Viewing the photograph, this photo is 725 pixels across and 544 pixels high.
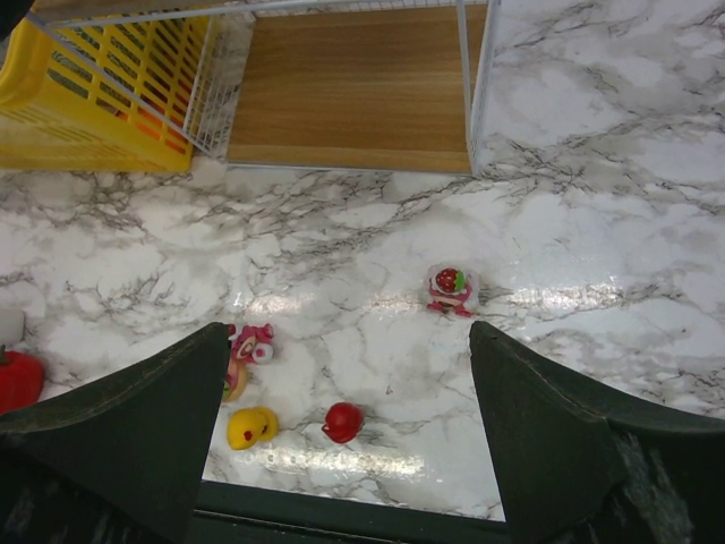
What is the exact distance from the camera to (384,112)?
0.480m

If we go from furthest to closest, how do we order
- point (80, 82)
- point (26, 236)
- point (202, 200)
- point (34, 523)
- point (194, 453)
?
point (26, 236) > point (202, 200) > point (80, 82) > point (194, 453) > point (34, 523)

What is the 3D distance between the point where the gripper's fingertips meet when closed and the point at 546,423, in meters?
0.076

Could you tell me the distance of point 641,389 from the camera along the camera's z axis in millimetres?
383

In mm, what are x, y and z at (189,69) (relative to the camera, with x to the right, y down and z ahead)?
(-208, -242, 521)

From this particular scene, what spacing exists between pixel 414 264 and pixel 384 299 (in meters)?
0.047

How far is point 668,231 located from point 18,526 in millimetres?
471

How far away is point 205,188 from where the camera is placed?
0.548 meters

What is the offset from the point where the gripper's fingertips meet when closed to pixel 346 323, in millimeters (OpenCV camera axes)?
(-14, 32, 319)

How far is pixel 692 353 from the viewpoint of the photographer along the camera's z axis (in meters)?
0.376

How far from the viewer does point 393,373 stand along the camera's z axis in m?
0.445

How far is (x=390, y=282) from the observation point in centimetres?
46.2

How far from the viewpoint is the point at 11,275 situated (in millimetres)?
617

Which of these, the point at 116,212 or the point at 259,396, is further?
the point at 116,212

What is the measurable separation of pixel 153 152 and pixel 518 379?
0.496 metres

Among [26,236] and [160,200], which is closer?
[160,200]

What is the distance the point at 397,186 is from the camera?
47.7cm

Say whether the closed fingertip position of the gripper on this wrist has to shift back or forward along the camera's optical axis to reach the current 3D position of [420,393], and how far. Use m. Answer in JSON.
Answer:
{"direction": "forward", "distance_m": 0.286}

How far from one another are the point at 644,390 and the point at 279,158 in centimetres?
43.3

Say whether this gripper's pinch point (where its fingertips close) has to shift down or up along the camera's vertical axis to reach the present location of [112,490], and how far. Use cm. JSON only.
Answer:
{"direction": "down", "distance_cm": 2.0}

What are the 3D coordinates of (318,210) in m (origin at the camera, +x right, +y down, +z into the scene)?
(-0.052, -0.072, 0.499)

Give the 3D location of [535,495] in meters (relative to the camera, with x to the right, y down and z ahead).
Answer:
(0.036, 0.047, 0.093)

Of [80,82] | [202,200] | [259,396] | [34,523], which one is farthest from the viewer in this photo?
[202,200]

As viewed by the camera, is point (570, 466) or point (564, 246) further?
point (564, 246)

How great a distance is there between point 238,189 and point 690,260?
18.57 inches

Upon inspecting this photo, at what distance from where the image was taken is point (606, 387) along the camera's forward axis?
3.53 inches

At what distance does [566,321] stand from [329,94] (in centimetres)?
34.9
